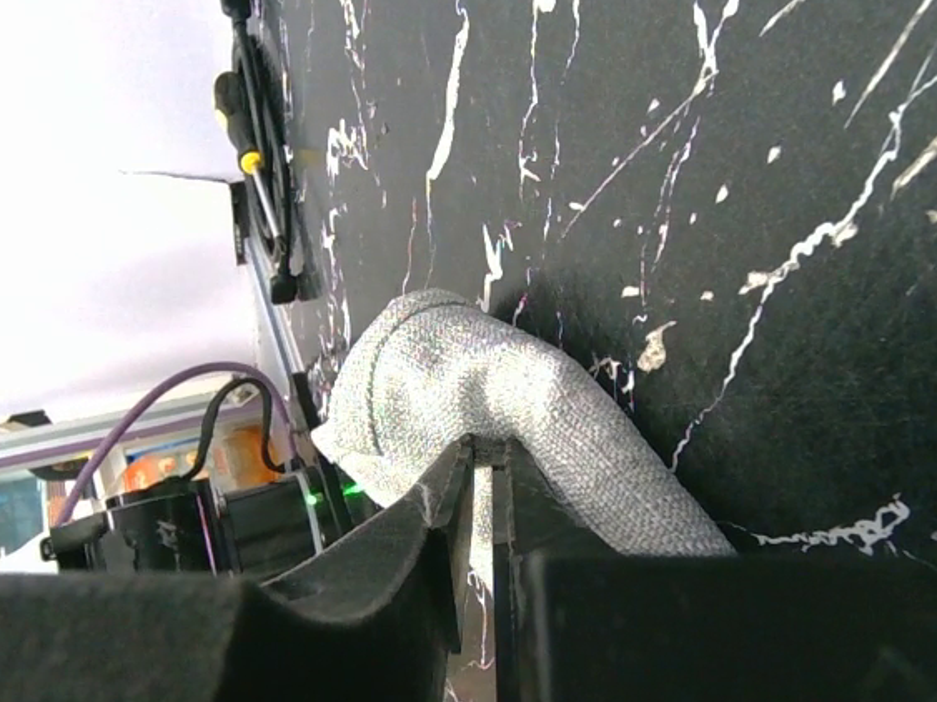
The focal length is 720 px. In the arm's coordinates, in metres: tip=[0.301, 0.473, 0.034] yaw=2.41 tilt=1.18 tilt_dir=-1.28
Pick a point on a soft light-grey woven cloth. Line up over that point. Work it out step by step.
Soft light-grey woven cloth: at (446, 378)
Spot straight below the gripper: (481, 455)
Error right in the picture ≈ -0.011 m
Error up in the picture ≈ 0.013 m
Picture right, in the arm's axes = (cos(yaw), sin(yaw)) = (cos(2.41), sin(2.41)) = (-0.744, 0.668)
Picture up, in the arm's axes = (-sin(yaw), cos(yaw)) = (-0.668, -0.744)
Move = error right · picture right + error up · picture up = -0.011 · (-0.744, 0.668) + 0.013 · (-0.668, -0.744) = (-0.001, -0.017) m
New position = tip + move = (0.301, 0.473) + (-0.001, -0.017) = (0.300, 0.456) m
Distance to move = √((-0.001)² + (-0.017)²) = 0.017 m
Lined up already (within 0.02 m)? 0.017 < 0.02, so yes
